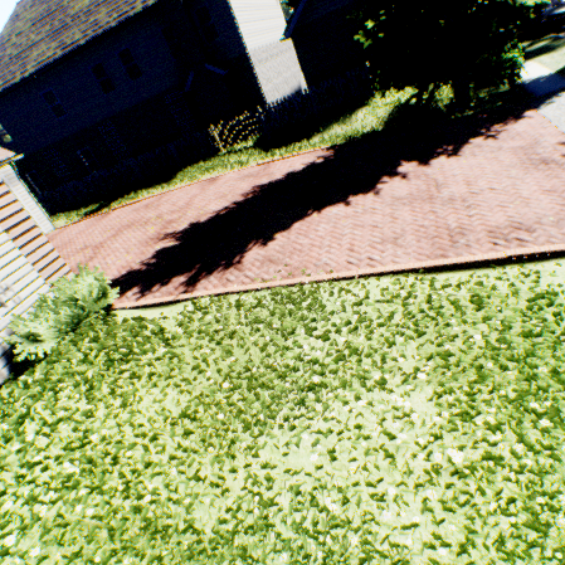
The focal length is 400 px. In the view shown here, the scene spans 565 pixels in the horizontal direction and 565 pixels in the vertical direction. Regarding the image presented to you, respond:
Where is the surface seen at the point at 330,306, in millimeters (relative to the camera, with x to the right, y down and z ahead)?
(828, 438, 6867)

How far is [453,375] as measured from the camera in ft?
15.5

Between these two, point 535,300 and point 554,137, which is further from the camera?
point 554,137

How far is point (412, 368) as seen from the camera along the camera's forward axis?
201 inches

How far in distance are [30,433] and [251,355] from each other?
314 centimetres

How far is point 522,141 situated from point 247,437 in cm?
1099

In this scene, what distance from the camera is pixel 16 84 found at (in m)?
25.2

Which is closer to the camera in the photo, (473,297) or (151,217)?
(473,297)

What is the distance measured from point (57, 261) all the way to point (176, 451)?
632cm

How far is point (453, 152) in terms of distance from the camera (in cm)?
1183

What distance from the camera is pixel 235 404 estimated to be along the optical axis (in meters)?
5.39

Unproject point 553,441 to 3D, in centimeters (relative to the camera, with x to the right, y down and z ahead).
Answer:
(267, 157, 376)

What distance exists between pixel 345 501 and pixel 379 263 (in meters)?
4.77

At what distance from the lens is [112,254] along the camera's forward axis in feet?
42.6

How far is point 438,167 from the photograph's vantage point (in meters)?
11.1

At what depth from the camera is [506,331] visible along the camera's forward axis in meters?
5.14

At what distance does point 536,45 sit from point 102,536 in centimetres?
2651

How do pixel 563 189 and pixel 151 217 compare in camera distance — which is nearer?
pixel 563 189

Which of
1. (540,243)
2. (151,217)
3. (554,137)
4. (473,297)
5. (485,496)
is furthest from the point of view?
(151,217)

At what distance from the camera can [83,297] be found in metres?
8.12

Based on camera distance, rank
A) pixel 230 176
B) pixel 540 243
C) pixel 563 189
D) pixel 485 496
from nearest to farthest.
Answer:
pixel 485 496, pixel 540 243, pixel 563 189, pixel 230 176

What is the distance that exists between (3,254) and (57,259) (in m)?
1.63

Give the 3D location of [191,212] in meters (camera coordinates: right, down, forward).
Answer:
(-3.08, -2.34, 14.16)
